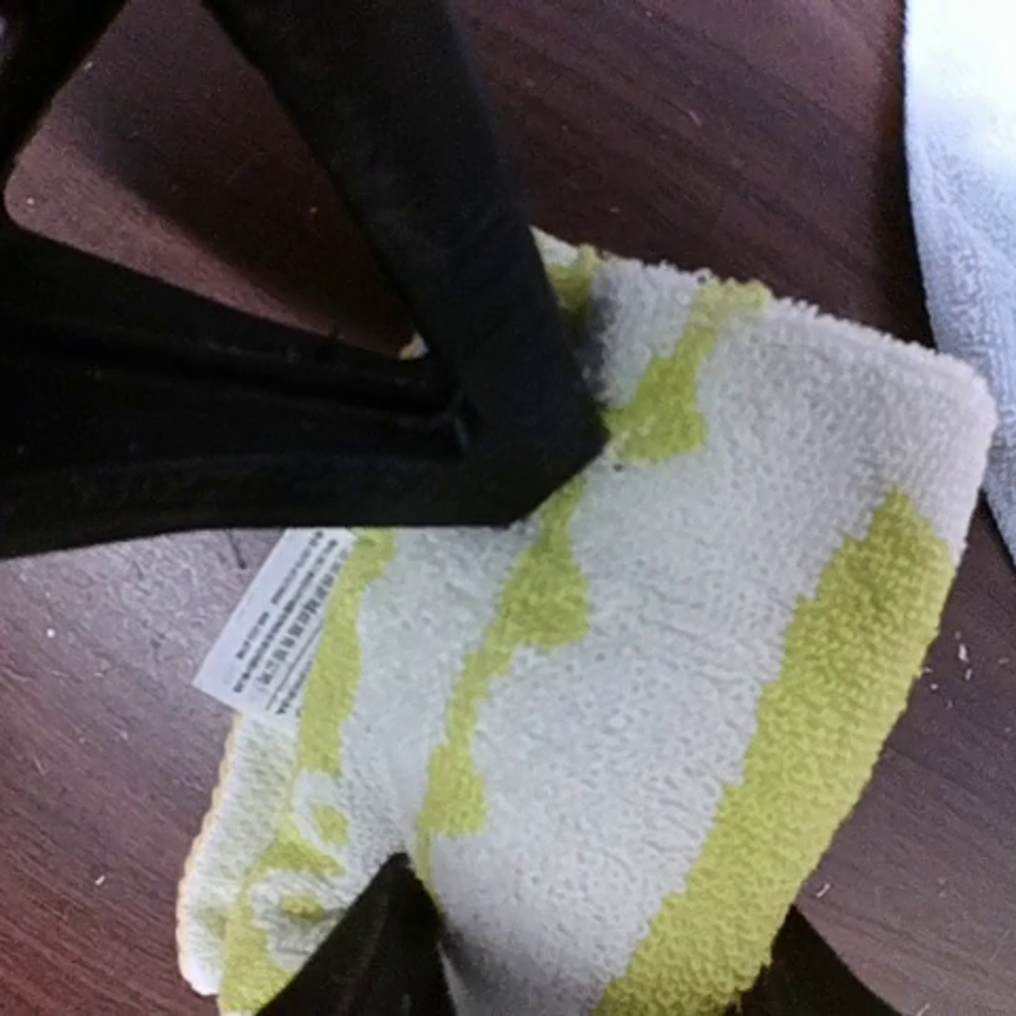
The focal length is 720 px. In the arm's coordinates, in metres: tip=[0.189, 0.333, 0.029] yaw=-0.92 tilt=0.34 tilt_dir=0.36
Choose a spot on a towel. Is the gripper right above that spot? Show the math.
Towel: pixel (612, 710)
Spot straight below the gripper: (557, 819)
Offset right in the image ≈ 0.001 m
Offset up in the image ≈ 0.038 m
Image right, in the arm's axes = (cos(yaw), sin(yaw)) = (cos(-0.92), sin(-0.92)) = (0.606, -0.796)
Image up, in the arm's axes = (-sin(yaw), cos(yaw)) = (0.796, 0.606)
Move = offset right × image right + offset up × image up = 0.001 × (0.606, -0.796) + 0.038 × (0.796, 0.606) = (0.031, 0.022) m
Goal = tip + move = (0.189, 0.333) + (0.031, 0.022) = (0.220, 0.355) m
Length of the move = √(0.031² + 0.022²) = 0.038 m
Lined up (within 0.02 m)? 0.038 ≥ 0.02, so no
